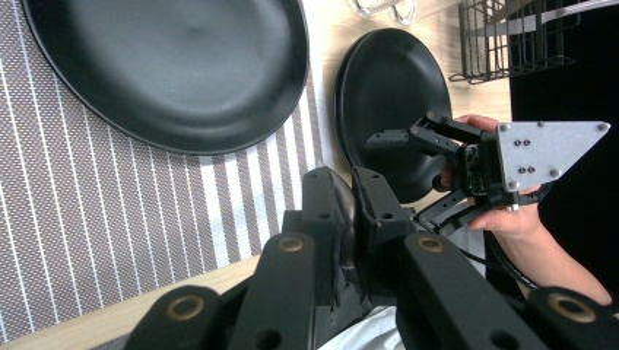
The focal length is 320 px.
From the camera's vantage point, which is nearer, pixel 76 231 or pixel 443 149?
pixel 76 231

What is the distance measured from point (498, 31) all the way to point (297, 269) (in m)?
0.536

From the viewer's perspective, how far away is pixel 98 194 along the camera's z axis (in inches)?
9.18

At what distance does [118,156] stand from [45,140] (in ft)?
0.145

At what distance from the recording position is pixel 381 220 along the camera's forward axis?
0.079m

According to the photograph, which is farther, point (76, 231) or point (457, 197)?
point (457, 197)

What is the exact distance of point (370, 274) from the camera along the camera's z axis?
82mm

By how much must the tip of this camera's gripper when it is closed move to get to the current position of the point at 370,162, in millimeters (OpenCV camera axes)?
(62, -23, 263)

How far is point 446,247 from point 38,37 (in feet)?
0.820

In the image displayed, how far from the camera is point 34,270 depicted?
212 mm

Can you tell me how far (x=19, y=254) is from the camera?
0.208 meters

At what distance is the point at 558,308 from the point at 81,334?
0.287m

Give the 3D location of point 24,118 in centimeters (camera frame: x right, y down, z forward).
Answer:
(-18.9, -3.8, 20.8)

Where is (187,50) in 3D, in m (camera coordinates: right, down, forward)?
(-0.102, -0.105, 0.263)

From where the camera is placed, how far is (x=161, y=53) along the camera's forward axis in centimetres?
25.1

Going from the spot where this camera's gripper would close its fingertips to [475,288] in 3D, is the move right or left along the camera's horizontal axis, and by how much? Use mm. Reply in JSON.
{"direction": "right", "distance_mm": 21}

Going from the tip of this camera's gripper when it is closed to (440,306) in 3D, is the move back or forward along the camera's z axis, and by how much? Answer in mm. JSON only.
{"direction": "back", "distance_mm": 58}

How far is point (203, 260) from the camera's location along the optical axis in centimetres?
28.0

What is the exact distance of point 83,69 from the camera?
0.212m

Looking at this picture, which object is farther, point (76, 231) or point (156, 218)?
point (156, 218)

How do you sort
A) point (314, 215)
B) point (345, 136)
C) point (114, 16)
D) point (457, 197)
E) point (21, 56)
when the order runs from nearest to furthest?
point (314, 215) < point (21, 56) < point (114, 16) < point (457, 197) < point (345, 136)

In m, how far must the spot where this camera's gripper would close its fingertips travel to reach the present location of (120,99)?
0.196

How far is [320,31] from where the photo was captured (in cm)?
35.4

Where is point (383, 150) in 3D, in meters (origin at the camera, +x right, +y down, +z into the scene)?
(0.091, -0.030, 0.393)

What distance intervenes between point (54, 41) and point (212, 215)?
0.165 meters

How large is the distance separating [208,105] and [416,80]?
0.944 ft

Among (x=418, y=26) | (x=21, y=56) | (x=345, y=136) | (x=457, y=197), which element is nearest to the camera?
(x=21, y=56)
